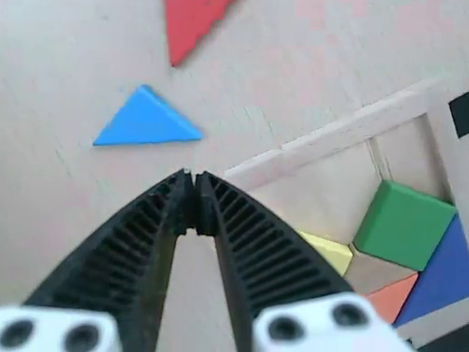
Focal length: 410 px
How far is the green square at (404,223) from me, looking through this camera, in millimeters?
198 mm
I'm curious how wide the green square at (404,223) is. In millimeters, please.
40 mm
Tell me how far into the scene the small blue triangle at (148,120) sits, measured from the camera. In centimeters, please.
17.8 cm
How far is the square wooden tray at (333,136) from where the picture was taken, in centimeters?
19.1 cm
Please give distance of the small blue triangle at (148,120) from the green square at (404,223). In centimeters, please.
13.1 cm
